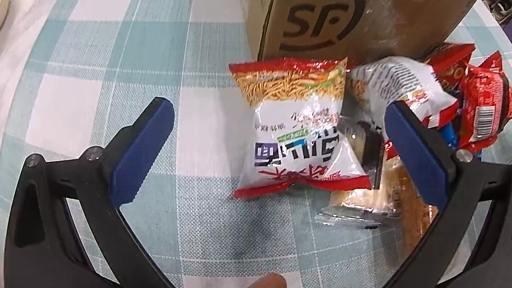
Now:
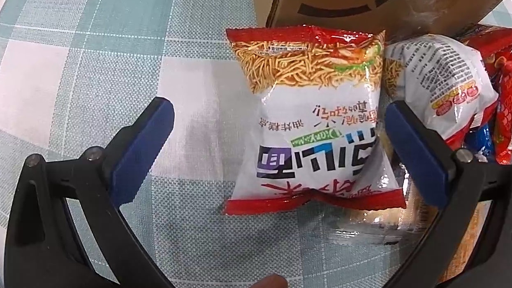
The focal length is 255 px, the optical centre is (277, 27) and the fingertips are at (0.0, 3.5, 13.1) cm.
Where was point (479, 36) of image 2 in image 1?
[439, 53]
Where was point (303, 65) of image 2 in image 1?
[283, 86]
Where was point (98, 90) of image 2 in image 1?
[130, 113]
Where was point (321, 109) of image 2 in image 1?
[297, 115]
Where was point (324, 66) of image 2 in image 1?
[297, 86]
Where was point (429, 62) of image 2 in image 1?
[385, 78]
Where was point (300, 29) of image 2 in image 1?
[282, 61]
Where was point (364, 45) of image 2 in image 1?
[330, 69]
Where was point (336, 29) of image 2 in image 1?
[310, 59]
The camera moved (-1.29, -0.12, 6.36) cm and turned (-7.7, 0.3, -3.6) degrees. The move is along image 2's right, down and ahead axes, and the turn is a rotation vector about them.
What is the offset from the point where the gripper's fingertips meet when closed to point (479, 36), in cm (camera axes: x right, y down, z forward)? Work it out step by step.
Match in image 1: (439, 53)
Lens distortion: too large to triangulate
Depth by eye ≈ 19.5 cm
Right of the camera ≈ 20.3 cm
Down from the camera ≈ 1.0 cm
Offset = (right, down, depth) - fingertips = (20.3, 1.0, 19.5) - (0.0, 3.5, 13.1) = (20.3, -2.5, 6.4) cm
Between the fingers? no
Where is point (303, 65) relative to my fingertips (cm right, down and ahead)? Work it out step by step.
Match in image 1: (283, 86)
Lens distortion: small
Corrected for the turn = (283, 86) rotated by (7.7, -0.3, 3.6) degrees = (279, 51)
Shift in x = 279 - 303 = -24 px
Pixels from centre = 279 - 277 = 2 px
Depth = (focal length × move right - pixels from centre × move ahead) / shift = (255 × (-1.29) - 2 × 6.36) / (-24) = (-328.95 - 12.72) / (-24) = -341.67 / (-24) = 14.2 cm
Right of the camera = (x - centre x) × depth / focal length = (303 - 277) × 14.2 / 255 = 1.4 cm
Down from the camera = (y - centre y) × depth / focal length = (65 - 27) × 14.2 / 255 = 2.1 cm
Offset = (right, down, depth) - fingertips = (1.4, 2.1, 14.2) - (0.0, 3.5, 13.1) = (1.4, -1.4, 1.1) cm
Between the fingers? maybe
